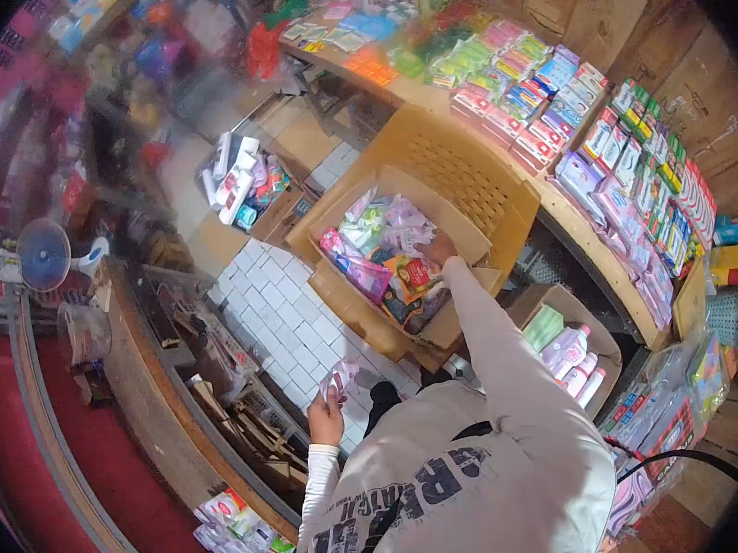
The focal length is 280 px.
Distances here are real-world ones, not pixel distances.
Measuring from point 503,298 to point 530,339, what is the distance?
0.981 ft

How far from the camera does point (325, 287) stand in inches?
40.44

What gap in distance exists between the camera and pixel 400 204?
791 millimetres

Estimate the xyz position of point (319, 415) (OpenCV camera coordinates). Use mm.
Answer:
(-89, 259, 474)

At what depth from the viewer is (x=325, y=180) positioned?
59.76 inches

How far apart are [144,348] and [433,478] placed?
941mm

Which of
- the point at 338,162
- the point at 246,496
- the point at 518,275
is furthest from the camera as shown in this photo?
the point at 338,162

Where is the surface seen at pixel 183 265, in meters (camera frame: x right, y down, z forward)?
(-1.135, -0.067, 1.460)

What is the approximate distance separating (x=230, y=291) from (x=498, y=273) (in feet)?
4.649

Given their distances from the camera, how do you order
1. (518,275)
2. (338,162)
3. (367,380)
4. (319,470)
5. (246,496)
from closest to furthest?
(319,470) < (246,496) < (518,275) < (367,380) < (338,162)

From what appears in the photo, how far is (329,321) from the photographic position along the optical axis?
4.630ft

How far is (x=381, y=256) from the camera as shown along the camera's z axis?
0.782 meters

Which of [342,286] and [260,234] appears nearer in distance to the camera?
[260,234]

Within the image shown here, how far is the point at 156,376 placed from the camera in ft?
2.251

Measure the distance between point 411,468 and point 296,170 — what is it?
1595 mm

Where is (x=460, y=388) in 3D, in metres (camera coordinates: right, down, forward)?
(0.216, 0.261, 0.598)

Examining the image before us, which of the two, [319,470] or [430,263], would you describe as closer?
[319,470]

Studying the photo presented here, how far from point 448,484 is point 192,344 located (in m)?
1.072

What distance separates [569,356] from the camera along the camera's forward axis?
1.835 ft

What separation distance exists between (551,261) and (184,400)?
1.585 m

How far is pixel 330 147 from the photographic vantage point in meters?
1.497

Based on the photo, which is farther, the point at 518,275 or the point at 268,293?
the point at 268,293

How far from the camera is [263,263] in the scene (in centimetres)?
150.6
